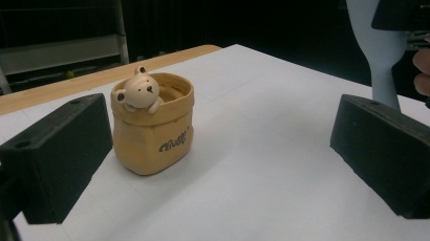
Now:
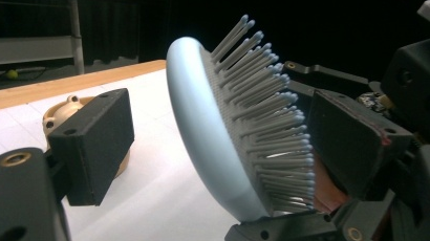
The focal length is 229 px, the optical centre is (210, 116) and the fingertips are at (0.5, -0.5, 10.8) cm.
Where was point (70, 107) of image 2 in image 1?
[139, 78]
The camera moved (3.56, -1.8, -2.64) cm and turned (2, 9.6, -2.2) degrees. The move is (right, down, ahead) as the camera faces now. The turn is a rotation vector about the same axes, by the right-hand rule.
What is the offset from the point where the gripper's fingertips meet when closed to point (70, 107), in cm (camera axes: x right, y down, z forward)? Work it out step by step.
Match in image 1: (139, 78)
Lens distortion: small
Without the rotation = (139, 78) rotated by (-2, -9.6, 2.2) degrees = (96, 80)
Disparity in y = 80 − 107 = -27 px
Pixels from centre = 80 − 116 = -36 px
Depth = (focal length × move down − pixels from centre × move ahead) ÷ disparity = (229 × (-1.8) − (-36) × (-2.64)) ÷ (-27) = (-412.2 − 95.04) ÷ (-27) = -507.24 ÷ (-27) = 18.8 cm
Right of the camera = (x − centre x) × depth ÷ focal length = (70 − 210) × 18.8 ÷ 229 = -11.5 cm
Down from the camera = (y − centre y) × depth ÷ focal length = (107 − 116) × 18.8 ÷ 229 = -0.7 cm
Offset = (right, down, depth) − fingertips = (-11.5, -0.7, 18.8) − (0.5, -0.5, 10.8) = (-12.0, -0.2, 8.0) cm
Would the fingertips close on that exact spot? no
